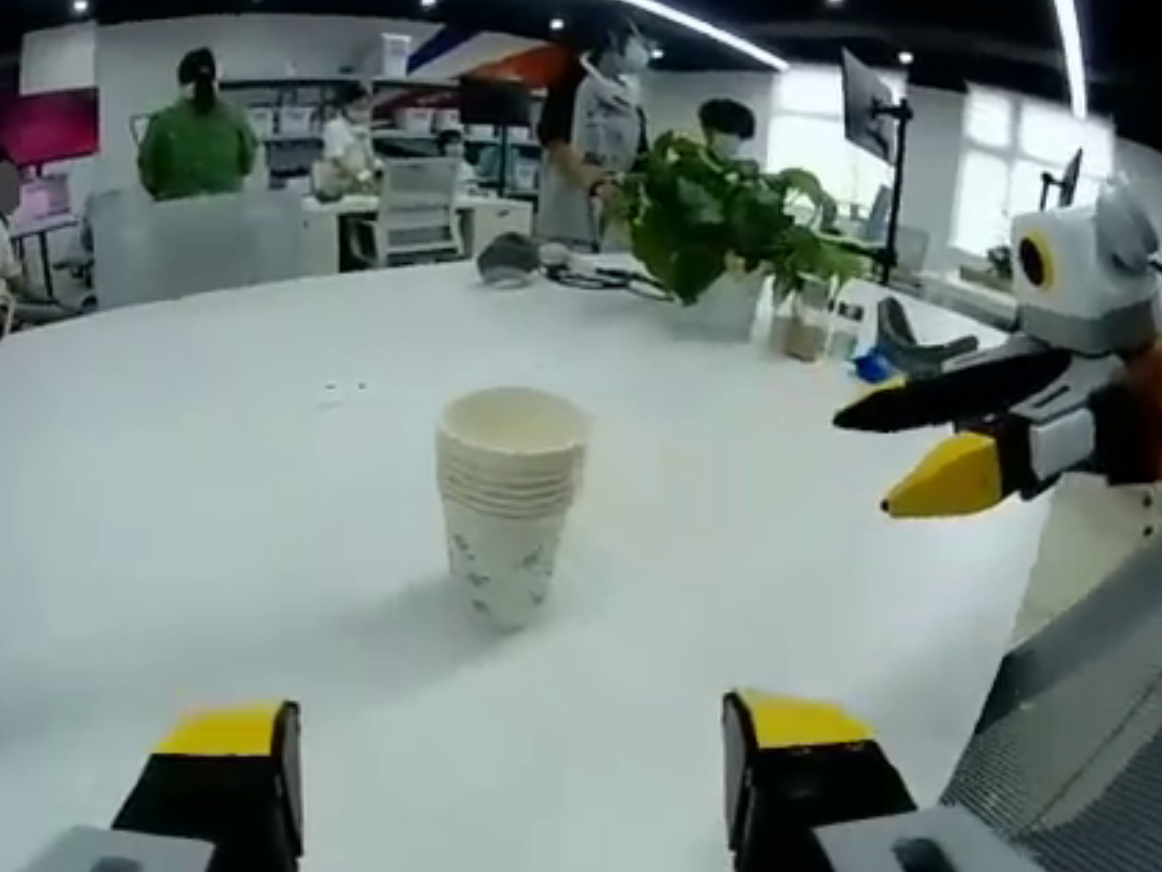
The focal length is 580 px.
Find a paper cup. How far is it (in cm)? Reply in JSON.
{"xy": [500, 558], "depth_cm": 28.1}
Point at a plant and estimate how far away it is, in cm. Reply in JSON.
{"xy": [707, 213], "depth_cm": 73.7}
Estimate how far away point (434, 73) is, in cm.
484.1
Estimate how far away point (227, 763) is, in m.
0.08
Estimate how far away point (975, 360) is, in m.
0.23
